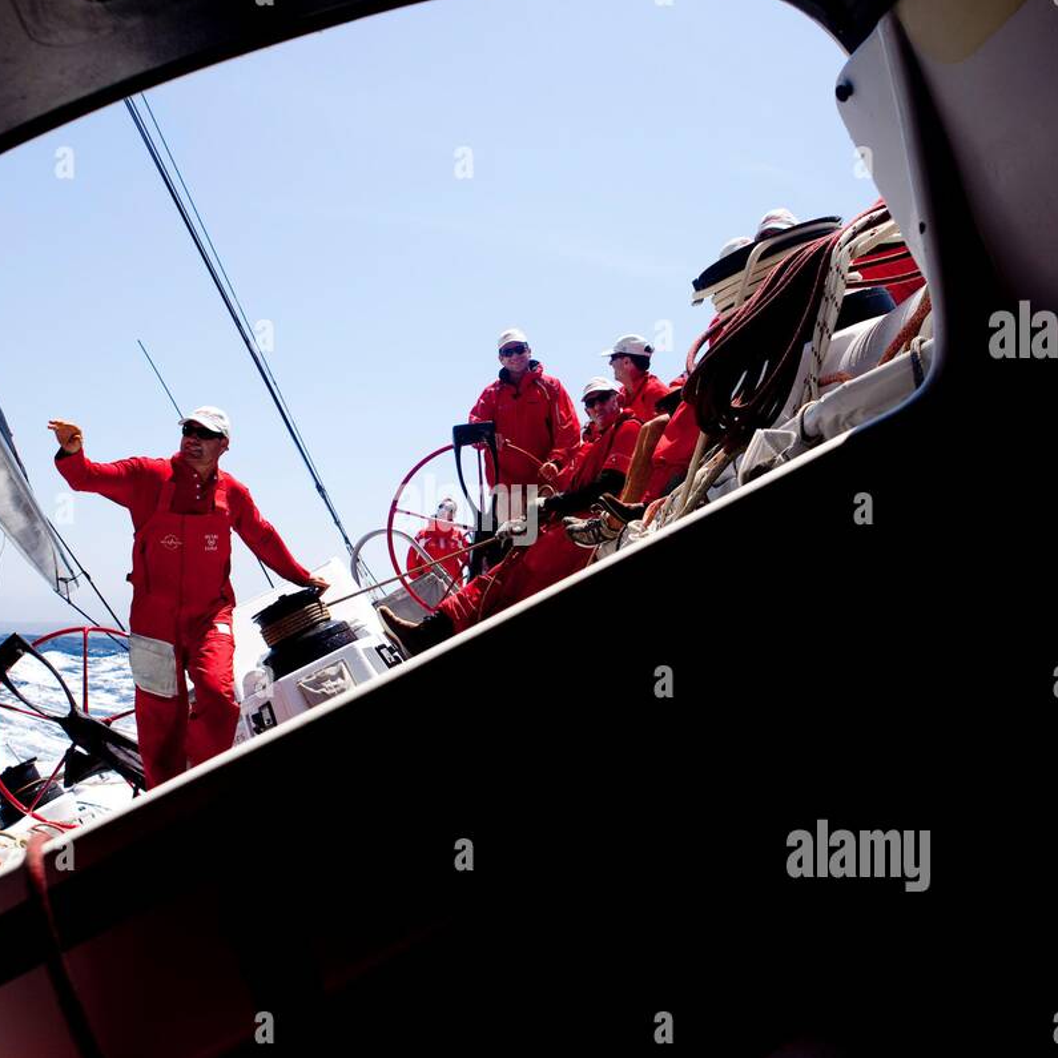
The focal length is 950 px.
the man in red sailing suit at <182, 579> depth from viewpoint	4.28 meters
